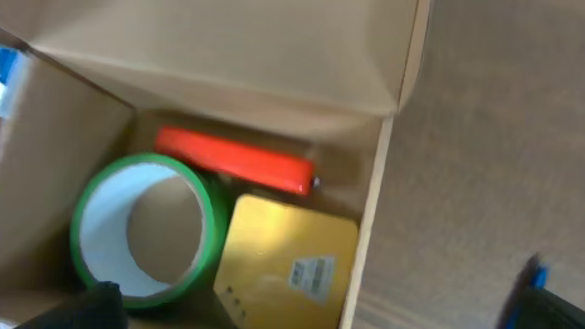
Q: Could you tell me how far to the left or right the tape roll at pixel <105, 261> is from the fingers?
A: 0.137 meters left.
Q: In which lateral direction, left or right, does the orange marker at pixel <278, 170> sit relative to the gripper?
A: Left.
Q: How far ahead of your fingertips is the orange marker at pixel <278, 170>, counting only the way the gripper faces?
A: 0.160 meters.
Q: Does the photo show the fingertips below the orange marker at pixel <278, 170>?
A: Yes.
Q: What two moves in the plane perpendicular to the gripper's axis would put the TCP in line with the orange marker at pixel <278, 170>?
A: 0.028 meters left and 0.047 meters down.
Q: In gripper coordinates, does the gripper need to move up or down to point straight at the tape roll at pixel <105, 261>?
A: Down.
